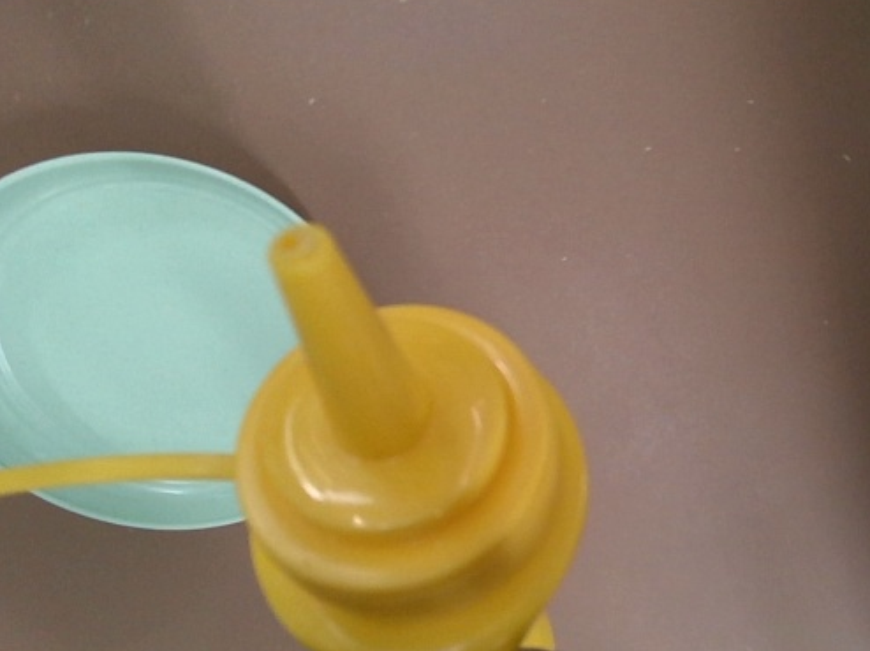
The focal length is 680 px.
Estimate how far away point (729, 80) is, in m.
0.353
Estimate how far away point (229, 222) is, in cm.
32.1
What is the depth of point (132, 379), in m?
0.348
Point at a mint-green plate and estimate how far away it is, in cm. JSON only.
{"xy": [99, 336], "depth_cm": 33.4}
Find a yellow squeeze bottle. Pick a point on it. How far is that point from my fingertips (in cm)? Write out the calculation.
Where the fingertips would meet: at (480, 621), depth ≈ 16.4 cm
Yellow squeeze bottle: at (407, 477), depth ≈ 8.6 cm
Forward = object depth - fingertip depth = 8.6 - 16.4 = -7.8 cm
Right of the fingertips ≈ -0.4 cm
Down from the fingertips ≈ -4.7 cm
Straight-line distance = √(forward² + right² + down²) = √((-7.8)² + (-0.4)² + (-4.7)²) = 9.1 cm
